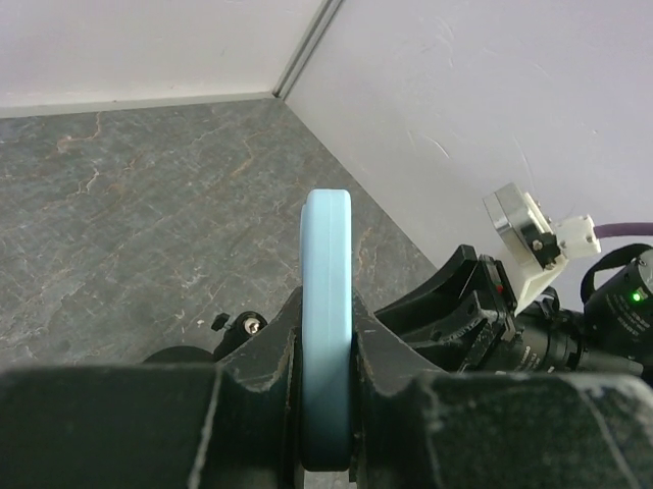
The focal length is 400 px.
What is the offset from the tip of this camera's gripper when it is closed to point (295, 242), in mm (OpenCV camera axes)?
(-58, -23, 496)

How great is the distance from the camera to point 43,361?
1.189ft

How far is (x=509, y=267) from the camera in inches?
10.65

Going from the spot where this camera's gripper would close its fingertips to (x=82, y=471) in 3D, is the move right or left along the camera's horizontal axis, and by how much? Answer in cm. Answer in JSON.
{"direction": "left", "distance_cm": 1.7}

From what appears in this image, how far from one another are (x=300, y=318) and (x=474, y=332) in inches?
6.83

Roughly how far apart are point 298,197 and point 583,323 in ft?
1.71

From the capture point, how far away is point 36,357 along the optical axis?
1.187 feet

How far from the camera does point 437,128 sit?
789mm

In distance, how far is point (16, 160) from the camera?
0.46 m

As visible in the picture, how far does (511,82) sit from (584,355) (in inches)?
22.70

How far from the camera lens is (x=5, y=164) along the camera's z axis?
1.487 ft

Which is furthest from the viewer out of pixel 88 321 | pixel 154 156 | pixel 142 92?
pixel 142 92

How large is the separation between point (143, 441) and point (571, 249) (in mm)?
252

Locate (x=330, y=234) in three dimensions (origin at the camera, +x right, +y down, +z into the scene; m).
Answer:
(-0.001, -0.003, 0.103)

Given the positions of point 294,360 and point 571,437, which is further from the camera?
point 294,360

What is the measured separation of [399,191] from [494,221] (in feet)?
2.09

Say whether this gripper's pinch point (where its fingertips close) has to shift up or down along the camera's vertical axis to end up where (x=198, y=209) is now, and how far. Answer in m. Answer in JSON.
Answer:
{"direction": "up", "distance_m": 0.071}

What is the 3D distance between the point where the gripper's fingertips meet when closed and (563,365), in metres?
0.21

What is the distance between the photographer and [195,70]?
70.3 cm

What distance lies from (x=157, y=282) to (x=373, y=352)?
1.447ft

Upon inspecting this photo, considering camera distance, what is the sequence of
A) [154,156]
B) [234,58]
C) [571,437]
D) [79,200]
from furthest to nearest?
1. [234,58]
2. [154,156]
3. [79,200]
4. [571,437]

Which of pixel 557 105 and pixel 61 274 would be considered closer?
pixel 61 274

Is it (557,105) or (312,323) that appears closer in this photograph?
(312,323)

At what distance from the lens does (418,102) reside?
2.596 ft

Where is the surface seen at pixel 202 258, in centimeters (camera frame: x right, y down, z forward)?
(-17.1, 1.6, 52.7)

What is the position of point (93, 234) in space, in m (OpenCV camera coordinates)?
(-0.278, -0.013, 0.462)

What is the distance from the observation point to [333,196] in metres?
0.11
